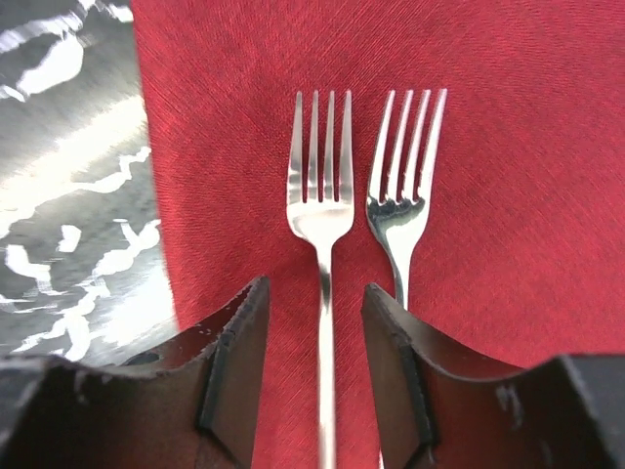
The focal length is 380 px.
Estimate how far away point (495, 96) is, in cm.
15.2
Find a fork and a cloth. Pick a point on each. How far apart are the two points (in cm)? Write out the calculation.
Fork: pixel (397, 219), depth ≈ 15.9 cm
Cloth: pixel (518, 271), depth ≈ 17.1 cm
Offset in the image plane ≈ 6.1 cm
Depth offset = 17.1 − 15.9 = 1.2 cm
Distance = √(offset in the image plane² + depth offset²) = √(6.1² + 1.2²) = 6.2 cm
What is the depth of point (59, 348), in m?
0.16
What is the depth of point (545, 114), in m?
0.16
